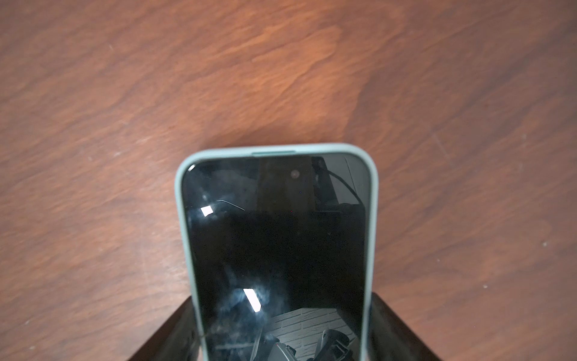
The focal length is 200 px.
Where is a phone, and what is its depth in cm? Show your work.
Position in the image: (277, 208)
Edge pixels: (185, 252), (373, 252)
Size in pixels = 373 - 185 = 188 px
Actual size ~ 7.5 cm
Distance = focal length * actual size / size in pixels = 200 * 7.5 / 188 = 8.0 cm
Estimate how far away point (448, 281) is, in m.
0.11
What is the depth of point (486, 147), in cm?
9.3
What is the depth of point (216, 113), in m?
0.08
